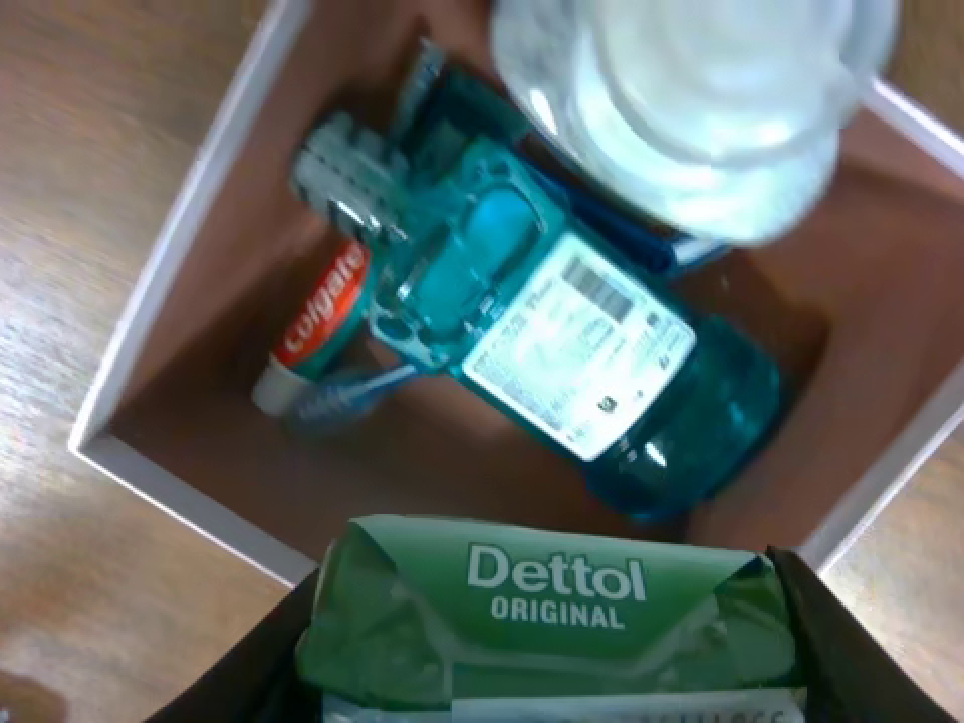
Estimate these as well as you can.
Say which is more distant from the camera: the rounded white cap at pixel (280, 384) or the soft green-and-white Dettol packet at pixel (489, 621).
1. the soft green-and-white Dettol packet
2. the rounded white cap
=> 2
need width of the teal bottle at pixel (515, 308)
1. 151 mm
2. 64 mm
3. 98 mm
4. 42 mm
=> 2
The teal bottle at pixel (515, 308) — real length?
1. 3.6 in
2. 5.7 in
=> 2
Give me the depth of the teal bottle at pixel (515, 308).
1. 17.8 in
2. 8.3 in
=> 2
